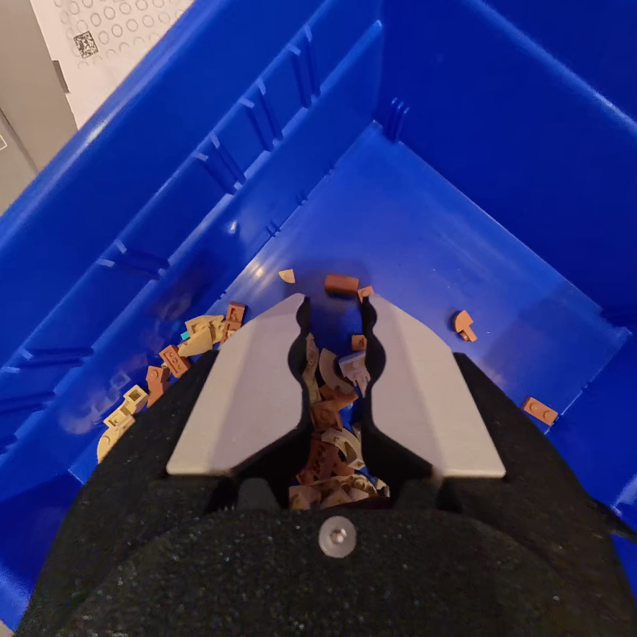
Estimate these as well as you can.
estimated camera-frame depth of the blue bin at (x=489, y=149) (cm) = 13.5
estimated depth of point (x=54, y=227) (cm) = 8.9
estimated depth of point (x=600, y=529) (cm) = 5.2
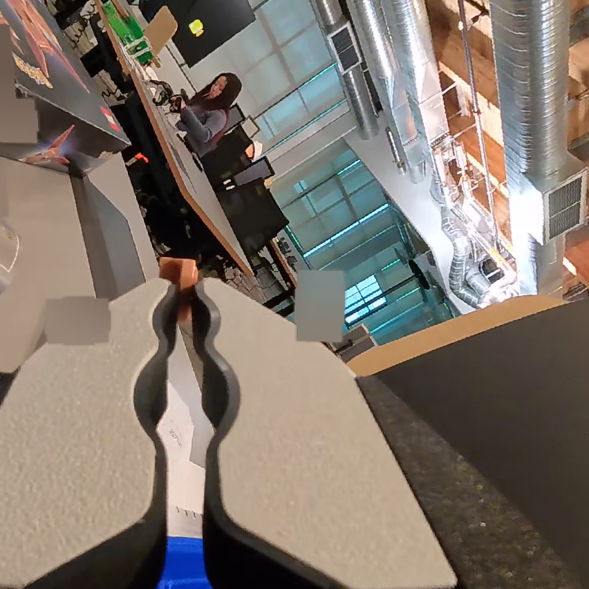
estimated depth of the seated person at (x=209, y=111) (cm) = 307.8
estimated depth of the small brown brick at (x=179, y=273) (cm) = 12.9
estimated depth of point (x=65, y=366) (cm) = 9.0
